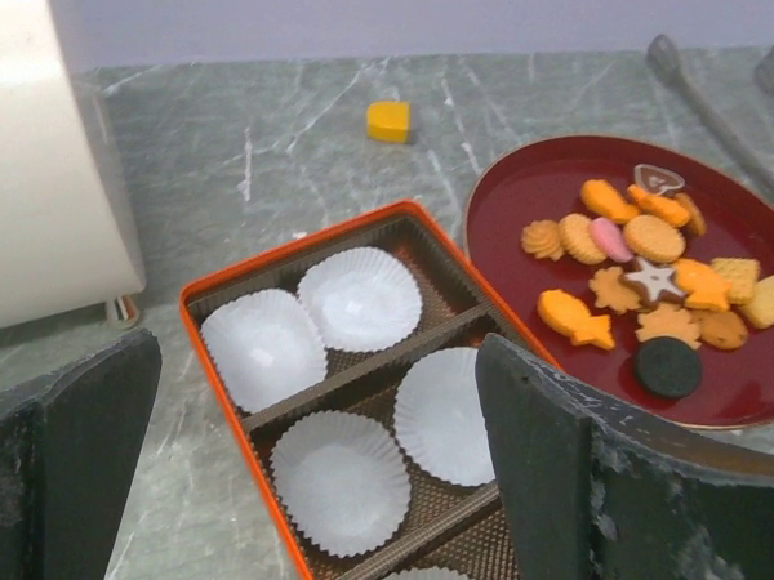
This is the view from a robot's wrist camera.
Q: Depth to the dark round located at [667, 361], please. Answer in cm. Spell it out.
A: Forty centimetres
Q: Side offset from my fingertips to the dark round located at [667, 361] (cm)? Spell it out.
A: Twenty-four centimetres right
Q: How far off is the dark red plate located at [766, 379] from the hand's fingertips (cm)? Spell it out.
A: Forty-three centimetres
